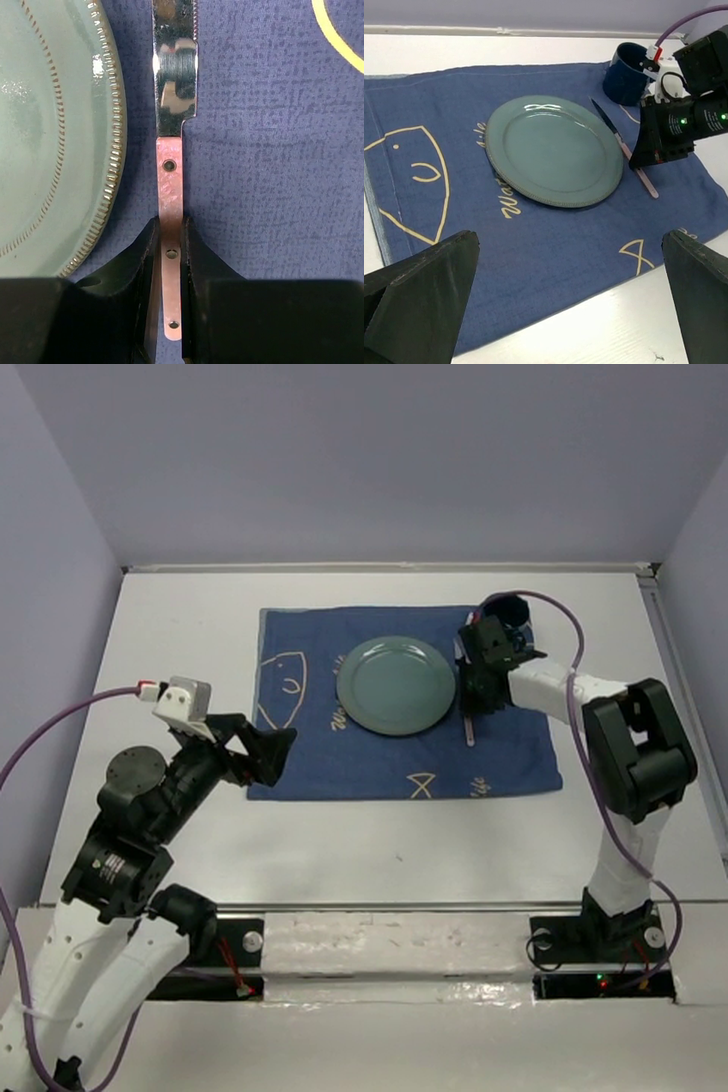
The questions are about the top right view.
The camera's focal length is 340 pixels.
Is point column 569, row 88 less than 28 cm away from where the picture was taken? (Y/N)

N.

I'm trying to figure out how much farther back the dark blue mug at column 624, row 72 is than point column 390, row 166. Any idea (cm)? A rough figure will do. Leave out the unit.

15

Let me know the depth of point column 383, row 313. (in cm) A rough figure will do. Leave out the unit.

8

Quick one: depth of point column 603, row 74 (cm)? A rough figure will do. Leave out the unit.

67

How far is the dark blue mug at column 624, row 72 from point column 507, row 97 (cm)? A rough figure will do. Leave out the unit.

21

